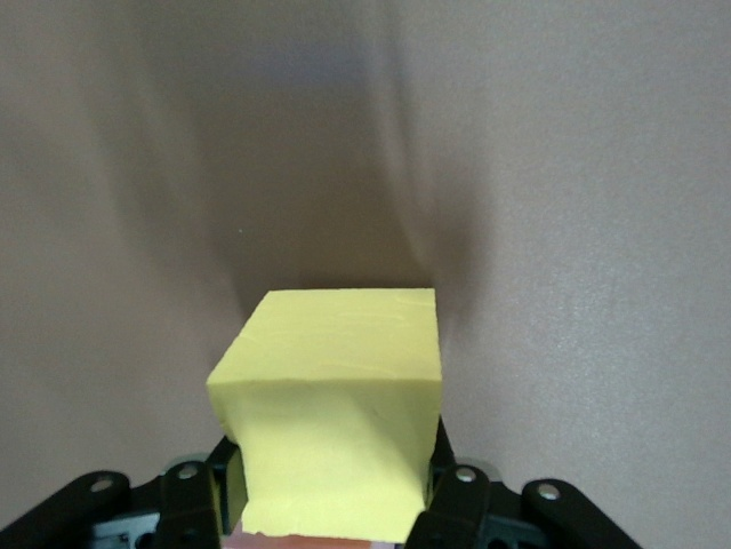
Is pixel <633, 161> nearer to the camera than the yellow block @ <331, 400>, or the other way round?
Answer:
The yellow block @ <331, 400>
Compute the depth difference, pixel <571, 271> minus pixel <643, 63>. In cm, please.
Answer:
2.4 centimeters
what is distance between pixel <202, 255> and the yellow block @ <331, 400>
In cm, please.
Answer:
9.5 centimeters
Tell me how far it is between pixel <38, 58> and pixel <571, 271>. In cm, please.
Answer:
21.2 centimeters
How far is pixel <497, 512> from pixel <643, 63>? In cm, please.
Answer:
13.4 centimeters
